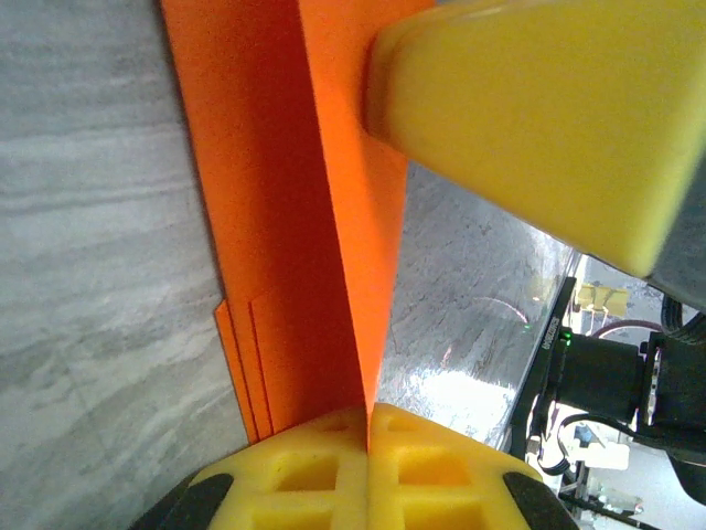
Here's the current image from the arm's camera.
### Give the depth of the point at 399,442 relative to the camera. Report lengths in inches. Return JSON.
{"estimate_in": 2.8}

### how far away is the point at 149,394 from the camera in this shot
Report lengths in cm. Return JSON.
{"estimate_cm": 5.7}

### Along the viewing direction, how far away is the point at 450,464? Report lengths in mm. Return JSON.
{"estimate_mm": 70}

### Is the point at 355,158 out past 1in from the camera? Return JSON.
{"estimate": true}

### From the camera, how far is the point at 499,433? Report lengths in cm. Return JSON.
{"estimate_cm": 26.3}

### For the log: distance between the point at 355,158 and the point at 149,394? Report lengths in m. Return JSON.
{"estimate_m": 0.043}

